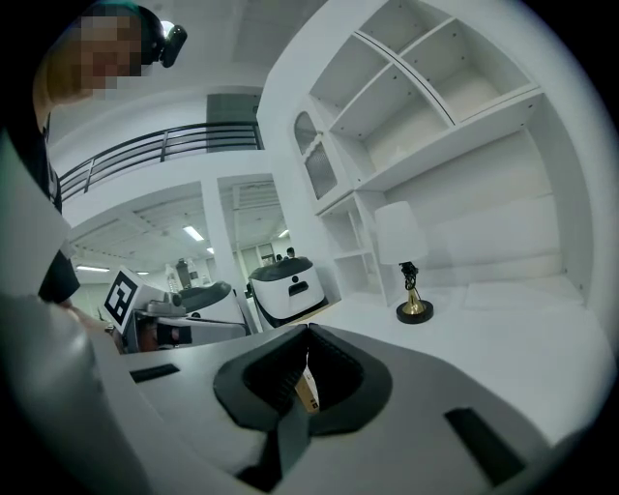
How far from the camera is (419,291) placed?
0.569 m

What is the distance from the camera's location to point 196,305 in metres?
0.679

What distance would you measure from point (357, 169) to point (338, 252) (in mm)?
438

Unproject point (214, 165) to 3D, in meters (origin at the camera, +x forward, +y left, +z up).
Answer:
(1.625, 1.303, 1.116)

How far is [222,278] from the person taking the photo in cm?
145.1

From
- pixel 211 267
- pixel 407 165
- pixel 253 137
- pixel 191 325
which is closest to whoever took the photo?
pixel 191 325

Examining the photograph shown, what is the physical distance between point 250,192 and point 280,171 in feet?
3.396

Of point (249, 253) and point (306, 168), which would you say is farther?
point (249, 253)

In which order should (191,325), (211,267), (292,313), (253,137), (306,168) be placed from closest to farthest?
(191,325) < (306,168) < (292,313) < (253,137) < (211,267)

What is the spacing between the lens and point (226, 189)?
2072mm

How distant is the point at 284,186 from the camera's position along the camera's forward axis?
174.5cm

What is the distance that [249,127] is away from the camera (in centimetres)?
215.5

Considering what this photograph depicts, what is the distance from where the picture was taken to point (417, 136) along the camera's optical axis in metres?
0.459

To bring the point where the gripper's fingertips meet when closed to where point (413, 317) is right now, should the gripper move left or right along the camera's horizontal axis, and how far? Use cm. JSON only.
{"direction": "right", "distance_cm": 34.2}

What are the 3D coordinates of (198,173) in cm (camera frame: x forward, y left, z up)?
(151.8, 145.6, 97.3)

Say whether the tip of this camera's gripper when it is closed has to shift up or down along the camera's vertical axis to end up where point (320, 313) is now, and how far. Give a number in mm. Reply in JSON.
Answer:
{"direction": "down", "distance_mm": 281}

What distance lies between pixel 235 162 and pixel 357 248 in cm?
201.4

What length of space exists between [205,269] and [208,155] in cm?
280.5

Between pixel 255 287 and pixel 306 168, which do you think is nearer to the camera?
pixel 306 168

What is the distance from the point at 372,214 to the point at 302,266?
2.370 ft

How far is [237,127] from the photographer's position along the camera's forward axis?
2059mm

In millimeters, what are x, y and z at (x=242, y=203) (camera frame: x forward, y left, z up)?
(2732, 1371, 897)

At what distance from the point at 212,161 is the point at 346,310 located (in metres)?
2.328

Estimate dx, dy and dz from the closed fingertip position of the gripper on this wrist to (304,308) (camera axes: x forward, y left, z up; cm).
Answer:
(97.1, 4.0, -41.7)

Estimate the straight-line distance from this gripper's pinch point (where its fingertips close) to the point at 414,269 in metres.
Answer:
0.464

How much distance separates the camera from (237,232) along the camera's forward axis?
3.193 meters

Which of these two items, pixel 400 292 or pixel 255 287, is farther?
pixel 255 287
